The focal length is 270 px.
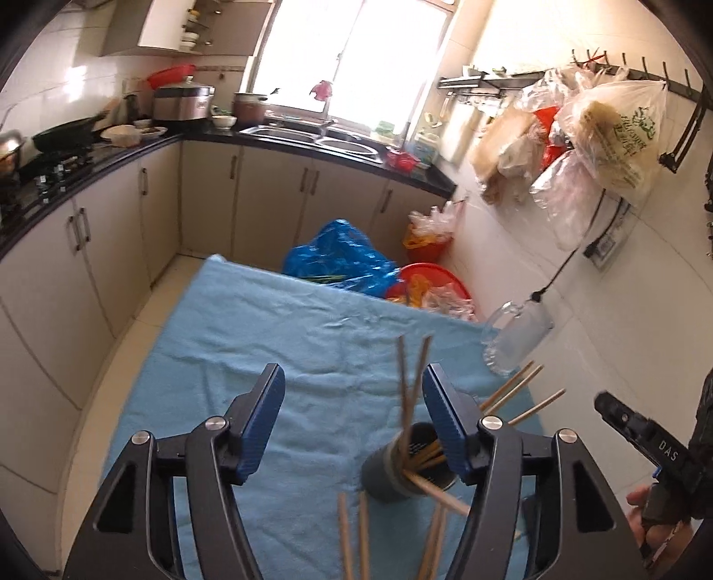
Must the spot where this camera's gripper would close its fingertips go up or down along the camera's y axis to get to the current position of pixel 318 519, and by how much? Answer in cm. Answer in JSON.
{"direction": "down", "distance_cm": 21.3}

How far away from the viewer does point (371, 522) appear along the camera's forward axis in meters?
0.24

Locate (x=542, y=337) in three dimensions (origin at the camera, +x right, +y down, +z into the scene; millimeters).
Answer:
(363, 77, 437)

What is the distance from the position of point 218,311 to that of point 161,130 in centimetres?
115.3

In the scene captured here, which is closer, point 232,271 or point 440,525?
point 440,525

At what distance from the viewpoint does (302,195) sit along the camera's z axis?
4.209 ft

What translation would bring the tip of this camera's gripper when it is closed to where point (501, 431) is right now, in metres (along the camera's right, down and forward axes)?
(0.045, 0.006, -0.062)

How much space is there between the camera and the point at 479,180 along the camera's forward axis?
0.87 meters

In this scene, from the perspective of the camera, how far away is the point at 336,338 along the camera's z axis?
1.466 feet

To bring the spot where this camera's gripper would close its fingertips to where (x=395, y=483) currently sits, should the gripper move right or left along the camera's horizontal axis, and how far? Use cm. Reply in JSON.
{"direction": "right", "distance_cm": 4.0}

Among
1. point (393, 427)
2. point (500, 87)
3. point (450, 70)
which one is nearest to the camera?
point (393, 427)

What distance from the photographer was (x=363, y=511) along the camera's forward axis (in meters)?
0.25

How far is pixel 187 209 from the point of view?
4.207 ft

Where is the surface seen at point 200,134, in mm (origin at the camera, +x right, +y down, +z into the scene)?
(-767, -807, 1026)

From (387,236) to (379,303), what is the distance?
3.178ft

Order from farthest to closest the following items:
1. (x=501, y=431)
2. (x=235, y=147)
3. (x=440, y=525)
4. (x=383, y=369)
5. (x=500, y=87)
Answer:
(x=235, y=147) → (x=500, y=87) → (x=383, y=369) → (x=440, y=525) → (x=501, y=431)

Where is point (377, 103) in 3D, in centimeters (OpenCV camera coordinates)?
(14.9, -128.0, 147.5)

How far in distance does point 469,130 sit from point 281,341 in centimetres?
136.7

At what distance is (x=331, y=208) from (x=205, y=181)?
2.279 ft

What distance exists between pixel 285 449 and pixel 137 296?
1254mm

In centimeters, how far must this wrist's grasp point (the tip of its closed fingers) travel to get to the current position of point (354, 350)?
31.5

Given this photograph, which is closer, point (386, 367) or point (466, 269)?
point (386, 367)

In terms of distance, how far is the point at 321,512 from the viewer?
0.782 feet

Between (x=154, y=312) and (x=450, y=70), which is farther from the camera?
(x=450, y=70)

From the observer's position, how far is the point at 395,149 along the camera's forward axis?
59.49 inches

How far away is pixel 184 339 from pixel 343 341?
0.835 ft

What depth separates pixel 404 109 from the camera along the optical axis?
4.912 feet
